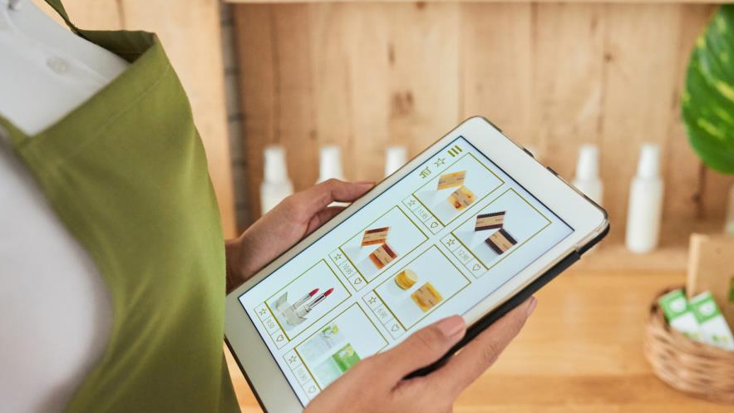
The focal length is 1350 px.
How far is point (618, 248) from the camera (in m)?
1.885
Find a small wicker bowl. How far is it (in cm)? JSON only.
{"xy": [723, 366], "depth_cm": 154.6}
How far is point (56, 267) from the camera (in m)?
1.013
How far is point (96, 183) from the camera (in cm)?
103.8
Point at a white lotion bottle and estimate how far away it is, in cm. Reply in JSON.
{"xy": [645, 202], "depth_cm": 182.2}
